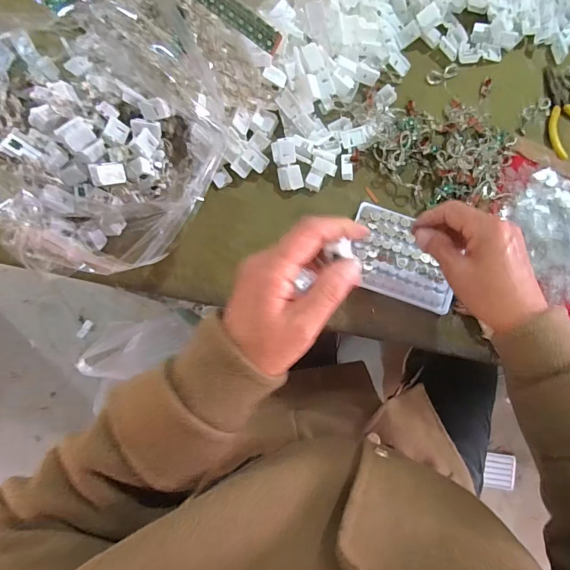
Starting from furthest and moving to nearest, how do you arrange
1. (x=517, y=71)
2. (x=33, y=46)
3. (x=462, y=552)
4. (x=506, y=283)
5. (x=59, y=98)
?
(x=33, y=46)
(x=517, y=71)
(x=59, y=98)
(x=506, y=283)
(x=462, y=552)

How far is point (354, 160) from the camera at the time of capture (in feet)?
1.456

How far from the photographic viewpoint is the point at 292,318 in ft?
0.807

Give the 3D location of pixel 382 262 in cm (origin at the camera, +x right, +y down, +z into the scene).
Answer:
(11.4, -2.3, 41.4)

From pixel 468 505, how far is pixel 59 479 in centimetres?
28.8

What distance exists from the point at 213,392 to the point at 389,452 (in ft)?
0.526

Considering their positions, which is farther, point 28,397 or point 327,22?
point 28,397

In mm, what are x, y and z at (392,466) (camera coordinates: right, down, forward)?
(85, 141, 277)

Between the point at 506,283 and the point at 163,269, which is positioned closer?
the point at 506,283

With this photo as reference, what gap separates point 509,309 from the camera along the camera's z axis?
0.858ft

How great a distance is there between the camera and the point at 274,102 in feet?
1.472

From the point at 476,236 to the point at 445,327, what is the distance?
0.485 ft

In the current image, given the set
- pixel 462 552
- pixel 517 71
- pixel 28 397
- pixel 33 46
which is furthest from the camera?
pixel 28 397

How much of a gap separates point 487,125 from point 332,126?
7.34 inches

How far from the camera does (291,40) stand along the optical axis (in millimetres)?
434

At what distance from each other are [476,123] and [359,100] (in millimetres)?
143

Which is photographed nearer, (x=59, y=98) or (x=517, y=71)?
(x=59, y=98)

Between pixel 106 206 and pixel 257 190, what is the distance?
0.153m

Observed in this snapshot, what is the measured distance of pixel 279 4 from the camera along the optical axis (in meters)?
0.415

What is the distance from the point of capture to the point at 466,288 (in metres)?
0.283

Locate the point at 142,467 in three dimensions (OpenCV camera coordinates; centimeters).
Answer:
(-8.7, 11.8, 25.8)

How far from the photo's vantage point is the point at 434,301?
40.0 centimetres

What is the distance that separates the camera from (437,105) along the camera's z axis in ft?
1.486
